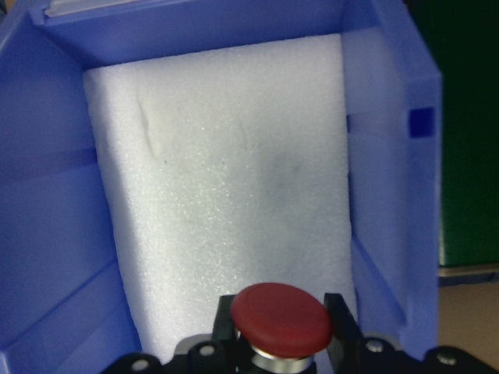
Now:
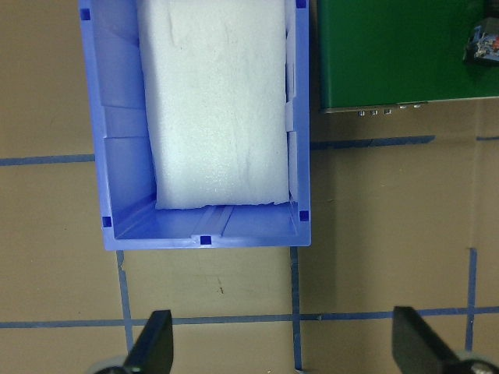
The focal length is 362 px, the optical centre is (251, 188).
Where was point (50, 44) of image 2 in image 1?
out of view
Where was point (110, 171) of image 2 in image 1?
out of view
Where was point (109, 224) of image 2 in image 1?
out of view
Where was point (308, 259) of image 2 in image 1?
out of view
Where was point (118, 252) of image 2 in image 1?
out of view
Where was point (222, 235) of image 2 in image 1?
out of view
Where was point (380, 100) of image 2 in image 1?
out of view
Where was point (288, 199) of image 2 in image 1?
out of view
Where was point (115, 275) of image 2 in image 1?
out of view
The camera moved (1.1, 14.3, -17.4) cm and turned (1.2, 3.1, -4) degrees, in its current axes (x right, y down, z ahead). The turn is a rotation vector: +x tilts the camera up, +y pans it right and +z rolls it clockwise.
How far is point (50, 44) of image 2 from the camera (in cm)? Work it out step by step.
Match in image 1: out of view, so can't triangulate
Estimated depth ~ 45.0 cm
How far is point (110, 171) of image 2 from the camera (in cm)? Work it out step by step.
Match in image 1: out of view, so can't triangulate
Estimated depth ~ 34.6 cm
